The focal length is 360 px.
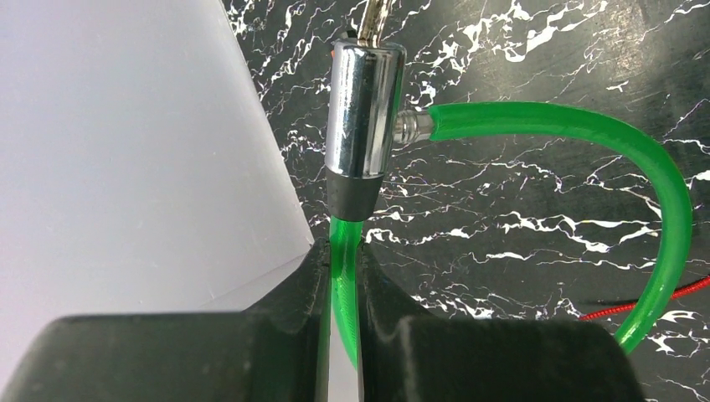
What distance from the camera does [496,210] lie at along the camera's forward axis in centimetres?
44.1

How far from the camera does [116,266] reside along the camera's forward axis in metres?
0.57

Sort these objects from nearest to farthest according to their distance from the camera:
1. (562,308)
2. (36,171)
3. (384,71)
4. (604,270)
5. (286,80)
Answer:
(384,71) < (604,270) < (562,308) < (36,171) < (286,80)

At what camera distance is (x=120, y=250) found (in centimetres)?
57.2

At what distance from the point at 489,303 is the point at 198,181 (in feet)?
1.74

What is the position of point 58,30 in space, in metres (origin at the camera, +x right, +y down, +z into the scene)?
(-0.458, -0.274, 0.565)

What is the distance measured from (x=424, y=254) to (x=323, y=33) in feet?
1.21

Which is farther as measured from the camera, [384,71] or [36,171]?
[36,171]

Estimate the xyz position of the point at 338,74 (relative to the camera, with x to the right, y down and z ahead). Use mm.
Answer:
(-3, -39, 109)

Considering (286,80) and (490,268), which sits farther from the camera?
(286,80)

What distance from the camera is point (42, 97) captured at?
540mm

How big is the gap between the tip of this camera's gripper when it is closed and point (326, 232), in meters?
0.58

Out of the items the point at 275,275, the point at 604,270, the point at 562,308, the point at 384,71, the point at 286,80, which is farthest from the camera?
the point at 275,275

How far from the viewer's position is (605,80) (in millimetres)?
320

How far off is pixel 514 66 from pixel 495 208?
164 mm

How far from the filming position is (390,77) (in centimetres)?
10.7

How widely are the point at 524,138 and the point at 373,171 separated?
33.0 cm

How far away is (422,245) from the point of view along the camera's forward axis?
21.63 inches

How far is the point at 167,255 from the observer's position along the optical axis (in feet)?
2.01

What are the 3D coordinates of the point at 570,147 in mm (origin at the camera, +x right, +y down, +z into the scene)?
(222, -57, 359)

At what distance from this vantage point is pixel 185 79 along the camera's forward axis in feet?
2.21

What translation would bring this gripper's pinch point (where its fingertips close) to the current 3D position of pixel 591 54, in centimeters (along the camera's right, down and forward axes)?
(22.1, -15.3, 17.2)

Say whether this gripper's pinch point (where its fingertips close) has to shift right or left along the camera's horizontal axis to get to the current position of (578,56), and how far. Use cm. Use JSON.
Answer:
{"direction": "right", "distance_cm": 21.4}

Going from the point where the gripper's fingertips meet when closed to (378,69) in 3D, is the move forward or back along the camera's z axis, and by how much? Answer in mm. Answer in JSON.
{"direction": "back", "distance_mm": 45}

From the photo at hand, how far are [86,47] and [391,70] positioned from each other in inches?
27.02

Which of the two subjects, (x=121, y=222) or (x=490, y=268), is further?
(x=121, y=222)

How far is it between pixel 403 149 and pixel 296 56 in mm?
257
